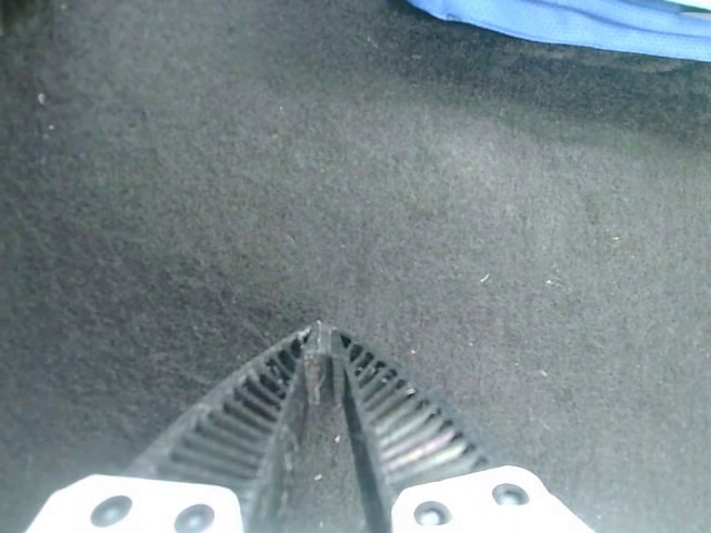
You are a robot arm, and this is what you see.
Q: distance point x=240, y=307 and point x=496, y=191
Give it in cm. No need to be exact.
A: 8 centimeters.
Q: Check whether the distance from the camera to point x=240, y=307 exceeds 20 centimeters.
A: Nope.
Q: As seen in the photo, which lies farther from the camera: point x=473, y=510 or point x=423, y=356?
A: Point x=423, y=356.
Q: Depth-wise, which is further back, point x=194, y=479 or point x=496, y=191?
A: Point x=496, y=191.
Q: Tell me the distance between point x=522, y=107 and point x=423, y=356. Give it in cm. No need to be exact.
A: 8 centimeters.
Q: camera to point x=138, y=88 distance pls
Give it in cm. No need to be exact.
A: 13 centimeters.
